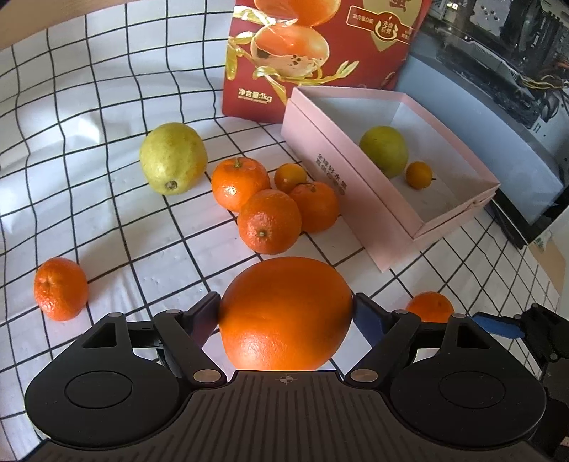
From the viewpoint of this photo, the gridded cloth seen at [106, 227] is 0.19 metres away.
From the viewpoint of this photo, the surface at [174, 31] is 0.22 metres away.
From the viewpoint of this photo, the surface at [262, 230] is 0.18 metres away.
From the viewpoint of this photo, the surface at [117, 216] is 0.20 metres away.
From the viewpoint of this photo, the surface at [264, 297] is 0.12 metres away.
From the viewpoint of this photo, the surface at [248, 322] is 0.11 metres away.
